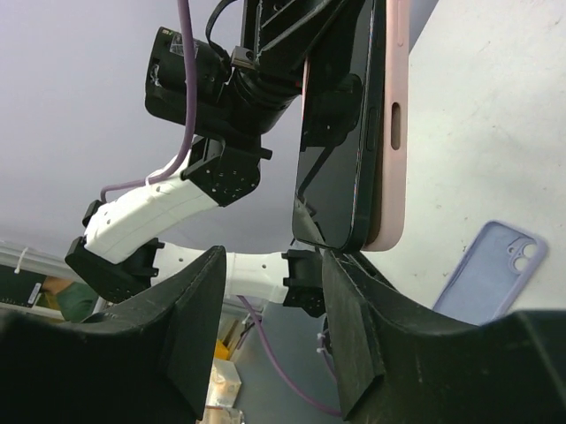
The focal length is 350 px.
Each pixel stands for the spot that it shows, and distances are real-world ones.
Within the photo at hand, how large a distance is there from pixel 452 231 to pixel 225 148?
0.34 m

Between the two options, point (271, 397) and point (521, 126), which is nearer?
point (521, 126)

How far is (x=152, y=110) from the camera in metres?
0.30

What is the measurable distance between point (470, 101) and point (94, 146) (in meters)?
0.66

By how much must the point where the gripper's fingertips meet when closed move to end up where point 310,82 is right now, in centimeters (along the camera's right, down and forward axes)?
(2.0, -9.1, 4.6)

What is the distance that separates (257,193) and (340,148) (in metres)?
0.65

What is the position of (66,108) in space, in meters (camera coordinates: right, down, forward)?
(-0.388, -0.186, 0.623)

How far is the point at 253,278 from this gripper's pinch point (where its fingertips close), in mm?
364

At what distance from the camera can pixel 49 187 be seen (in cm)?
67.0

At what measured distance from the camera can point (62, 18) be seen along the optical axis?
56.8 cm

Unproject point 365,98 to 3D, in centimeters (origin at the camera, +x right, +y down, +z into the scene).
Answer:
(3.3, -4.4, 13.7)

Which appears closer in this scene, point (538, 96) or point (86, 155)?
point (538, 96)

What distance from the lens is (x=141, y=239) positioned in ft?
1.39

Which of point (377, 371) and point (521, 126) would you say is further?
point (521, 126)

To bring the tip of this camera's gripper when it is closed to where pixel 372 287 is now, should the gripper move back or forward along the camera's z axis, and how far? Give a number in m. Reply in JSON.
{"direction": "back", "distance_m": 0.051}

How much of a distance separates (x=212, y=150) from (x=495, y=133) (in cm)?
38.2

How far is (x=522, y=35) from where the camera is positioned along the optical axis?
0.48 metres

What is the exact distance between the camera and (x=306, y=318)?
71.3 cm

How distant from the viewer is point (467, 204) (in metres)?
0.47

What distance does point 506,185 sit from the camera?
427mm

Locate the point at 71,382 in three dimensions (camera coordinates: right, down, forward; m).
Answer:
(-0.027, 0.022, 0.044)

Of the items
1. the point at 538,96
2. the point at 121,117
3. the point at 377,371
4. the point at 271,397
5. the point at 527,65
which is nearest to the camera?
the point at 377,371

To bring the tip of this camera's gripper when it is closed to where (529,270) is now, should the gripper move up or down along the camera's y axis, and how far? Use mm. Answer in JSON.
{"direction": "down", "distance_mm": 45}

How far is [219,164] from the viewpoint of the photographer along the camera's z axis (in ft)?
1.09

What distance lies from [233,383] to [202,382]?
82.2 centimetres

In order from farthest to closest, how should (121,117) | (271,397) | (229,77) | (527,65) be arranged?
(271,397)
(121,117)
(527,65)
(229,77)

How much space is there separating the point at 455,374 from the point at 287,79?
219 millimetres
